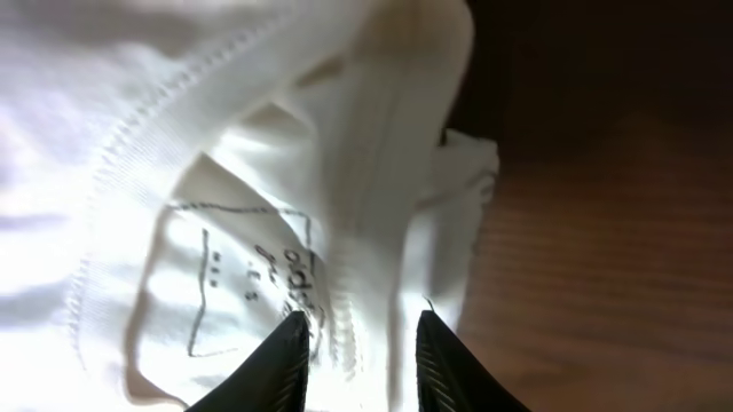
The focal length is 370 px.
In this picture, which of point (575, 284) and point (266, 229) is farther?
point (575, 284)

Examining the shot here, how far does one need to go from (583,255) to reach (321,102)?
10.6 centimetres

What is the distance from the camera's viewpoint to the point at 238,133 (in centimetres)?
8.7

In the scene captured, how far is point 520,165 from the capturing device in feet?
0.393

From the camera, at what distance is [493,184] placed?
4.77 inches

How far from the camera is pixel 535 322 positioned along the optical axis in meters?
0.143

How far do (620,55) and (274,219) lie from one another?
107 mm

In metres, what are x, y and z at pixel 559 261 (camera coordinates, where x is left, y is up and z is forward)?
(-0.070, -0.020, 0.131)

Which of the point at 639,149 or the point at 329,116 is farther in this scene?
the point at 639,149

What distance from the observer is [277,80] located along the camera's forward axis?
0.270 feet

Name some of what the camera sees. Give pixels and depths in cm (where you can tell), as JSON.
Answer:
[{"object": "shirt", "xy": [229, 149], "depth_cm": 8.8}, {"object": "printed neck label", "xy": [246, 276]}]

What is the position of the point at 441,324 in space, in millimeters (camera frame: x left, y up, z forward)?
(-18, -27, 84)

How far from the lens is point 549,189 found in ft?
0.399

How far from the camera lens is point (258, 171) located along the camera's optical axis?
91mm

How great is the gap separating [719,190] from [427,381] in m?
0.112

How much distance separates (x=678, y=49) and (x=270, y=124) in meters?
0.113

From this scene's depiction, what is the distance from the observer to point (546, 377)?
15.2cm
